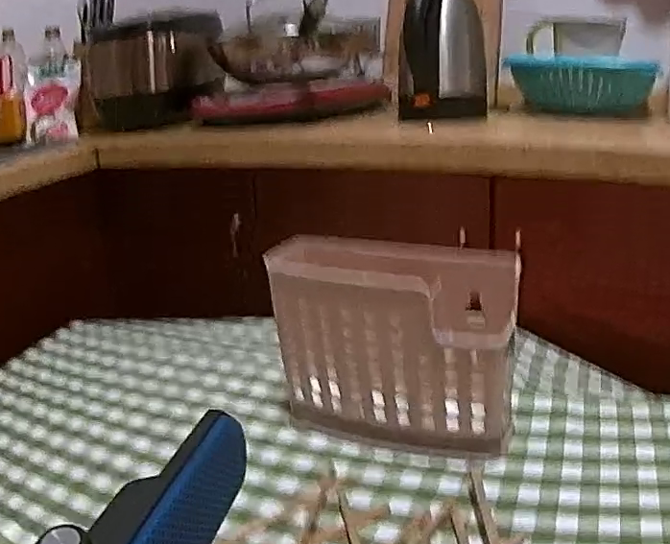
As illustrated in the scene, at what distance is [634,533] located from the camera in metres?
0.322

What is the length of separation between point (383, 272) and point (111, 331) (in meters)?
0.410

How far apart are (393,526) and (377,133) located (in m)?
0.568

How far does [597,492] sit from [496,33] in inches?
39.84

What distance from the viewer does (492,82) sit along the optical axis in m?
1.123

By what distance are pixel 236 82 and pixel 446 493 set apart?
2.964 ft

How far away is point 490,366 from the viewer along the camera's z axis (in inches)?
15.48

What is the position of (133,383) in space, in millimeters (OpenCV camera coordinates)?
(-213, 113, 582)

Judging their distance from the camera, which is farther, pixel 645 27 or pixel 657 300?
pixel 645 27

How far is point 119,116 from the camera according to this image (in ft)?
3.644

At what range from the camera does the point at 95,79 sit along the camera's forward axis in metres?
1.108

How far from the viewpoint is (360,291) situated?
0.408 m

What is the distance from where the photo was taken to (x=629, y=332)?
0.704m

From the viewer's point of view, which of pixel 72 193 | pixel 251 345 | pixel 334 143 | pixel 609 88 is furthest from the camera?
pixel 72 193

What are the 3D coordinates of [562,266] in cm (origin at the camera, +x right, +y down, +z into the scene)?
(29.0, -0.7, 71.4)

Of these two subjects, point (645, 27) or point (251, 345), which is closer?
point (251, 345)

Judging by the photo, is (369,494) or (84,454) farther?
(84,454)

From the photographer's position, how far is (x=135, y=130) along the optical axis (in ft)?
3.661

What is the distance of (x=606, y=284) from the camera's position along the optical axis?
69.7 cm

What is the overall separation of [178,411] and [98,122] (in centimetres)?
92.0

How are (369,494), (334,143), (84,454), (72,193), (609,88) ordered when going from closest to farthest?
(369,494) → (84,454) → (334,143) → (609,88) → (72,193)

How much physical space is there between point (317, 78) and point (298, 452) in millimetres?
762

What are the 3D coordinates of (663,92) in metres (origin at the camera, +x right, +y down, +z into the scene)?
(0.645, -0.366, 1.010)
